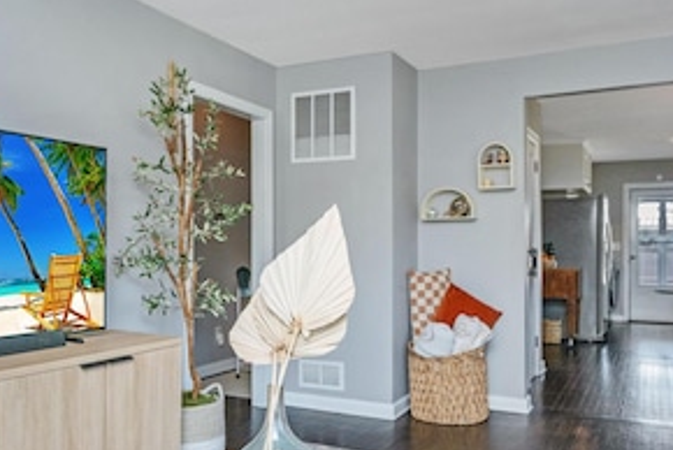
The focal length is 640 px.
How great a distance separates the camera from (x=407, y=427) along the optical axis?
407 centimetres

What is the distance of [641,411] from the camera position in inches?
172

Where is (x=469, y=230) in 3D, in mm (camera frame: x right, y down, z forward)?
(980, 62, 4720)

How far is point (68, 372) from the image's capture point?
2.45 meters

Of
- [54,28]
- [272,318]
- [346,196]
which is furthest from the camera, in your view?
[346,196]

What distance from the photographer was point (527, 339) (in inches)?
182

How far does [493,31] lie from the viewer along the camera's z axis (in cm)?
407

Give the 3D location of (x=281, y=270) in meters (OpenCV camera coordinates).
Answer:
(-0.11, 0.10, 1.31)

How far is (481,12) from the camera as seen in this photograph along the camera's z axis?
3761 millimetres

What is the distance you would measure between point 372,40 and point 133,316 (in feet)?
7.50

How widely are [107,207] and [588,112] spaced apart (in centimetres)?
491

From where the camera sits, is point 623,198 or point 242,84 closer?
point 242,84

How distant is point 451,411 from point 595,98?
3.33 meters

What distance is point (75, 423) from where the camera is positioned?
2.46 meters

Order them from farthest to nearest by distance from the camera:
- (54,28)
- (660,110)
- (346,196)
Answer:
(660,110) > (346,196) > (54,28)

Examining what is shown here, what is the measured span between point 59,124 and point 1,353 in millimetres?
1139

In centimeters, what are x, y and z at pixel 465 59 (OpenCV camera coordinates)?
(91, -114, 467)

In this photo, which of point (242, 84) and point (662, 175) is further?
point (662, 175)

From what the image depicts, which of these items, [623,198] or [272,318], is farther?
[623,198]

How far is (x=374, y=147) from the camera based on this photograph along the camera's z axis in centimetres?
449

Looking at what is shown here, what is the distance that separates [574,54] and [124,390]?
11.6 feet

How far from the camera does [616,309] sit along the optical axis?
1010 centimetres

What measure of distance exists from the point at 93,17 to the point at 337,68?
1.79m
